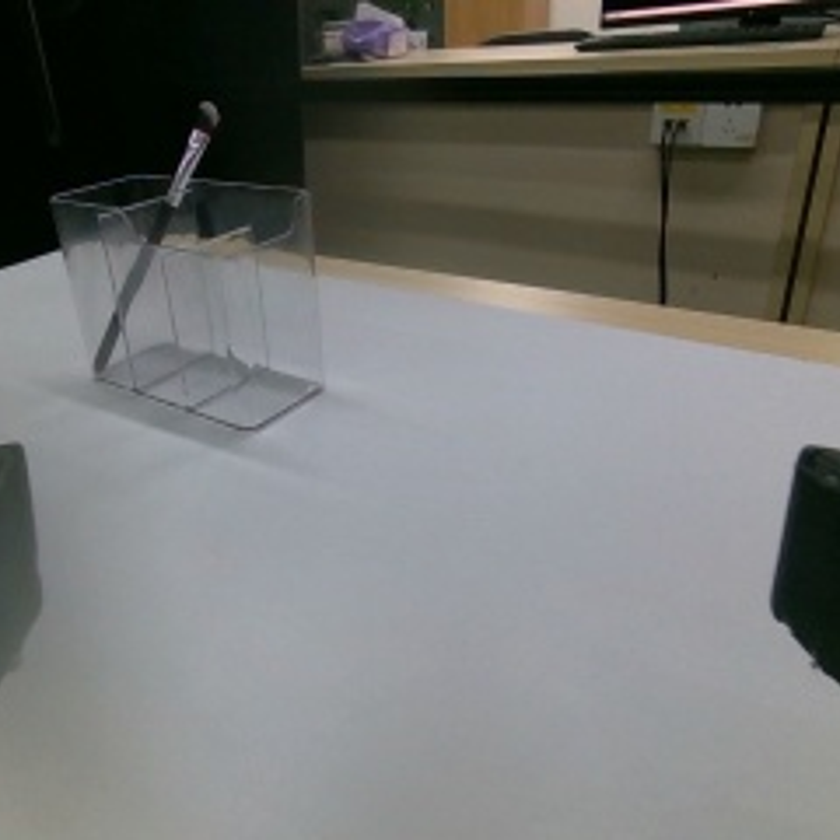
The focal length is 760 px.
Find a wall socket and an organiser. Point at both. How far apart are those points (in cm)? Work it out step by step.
Wall socket: pixel (719, 124), depth ≈ 126.8 cm
Organiser: pixel (194, 267), depth ≈ 32.6 cm
Gap across the image ≈ 82.5 cm
Depth gap = 126.8 − 32.6 = 94.2 cm
Distance = √(gap across the image² + depth gap²) = √(82.5² + 94.2²) = 125.2 cm
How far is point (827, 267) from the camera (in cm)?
129.7
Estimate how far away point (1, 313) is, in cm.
53.7
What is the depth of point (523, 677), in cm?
21.5
